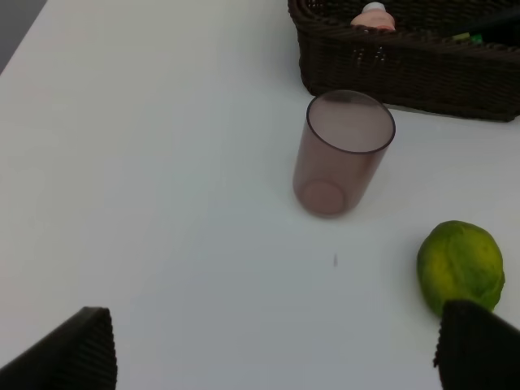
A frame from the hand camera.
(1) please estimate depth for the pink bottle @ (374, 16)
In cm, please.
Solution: about 53.4cm
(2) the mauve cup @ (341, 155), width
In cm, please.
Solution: about 6.3cm
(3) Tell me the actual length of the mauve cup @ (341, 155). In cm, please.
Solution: about 10.9cm
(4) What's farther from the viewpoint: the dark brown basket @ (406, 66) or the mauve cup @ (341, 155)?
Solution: the dark brown basket
